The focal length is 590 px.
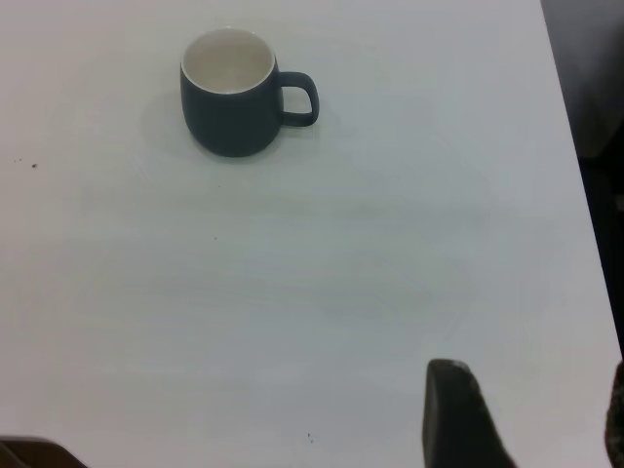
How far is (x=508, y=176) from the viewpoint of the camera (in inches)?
22.04

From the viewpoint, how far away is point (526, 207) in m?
0.544

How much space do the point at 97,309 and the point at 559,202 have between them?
0.416m

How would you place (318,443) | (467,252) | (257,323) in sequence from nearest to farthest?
(318,443) → (257,323) → (467,252)

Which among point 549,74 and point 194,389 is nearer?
point 194,389

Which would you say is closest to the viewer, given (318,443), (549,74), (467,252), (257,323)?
(318,443)

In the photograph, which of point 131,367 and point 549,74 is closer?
point 131,367

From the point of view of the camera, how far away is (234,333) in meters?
0.477

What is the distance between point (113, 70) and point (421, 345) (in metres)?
0.409

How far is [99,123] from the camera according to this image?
0.575 meters

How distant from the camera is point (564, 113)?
1.975ft

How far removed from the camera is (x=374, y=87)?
1.999 feet

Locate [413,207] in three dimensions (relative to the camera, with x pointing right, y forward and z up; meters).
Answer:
(0.098, 0.540, 0.029)

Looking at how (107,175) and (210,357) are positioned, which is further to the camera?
(107,175)

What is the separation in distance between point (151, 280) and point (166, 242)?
3.7 centimetres

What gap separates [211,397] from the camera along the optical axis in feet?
1.486

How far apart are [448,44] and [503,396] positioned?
1.238ft

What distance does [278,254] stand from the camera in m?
0.513

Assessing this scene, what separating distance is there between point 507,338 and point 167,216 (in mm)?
306

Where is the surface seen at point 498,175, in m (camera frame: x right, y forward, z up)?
(0.180, 0.560, 0.059)

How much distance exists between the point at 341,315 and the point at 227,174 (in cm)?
17.3

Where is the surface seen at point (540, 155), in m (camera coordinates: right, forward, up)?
(0.225, 0.574, 0.080)

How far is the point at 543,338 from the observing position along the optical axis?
0.483 metres
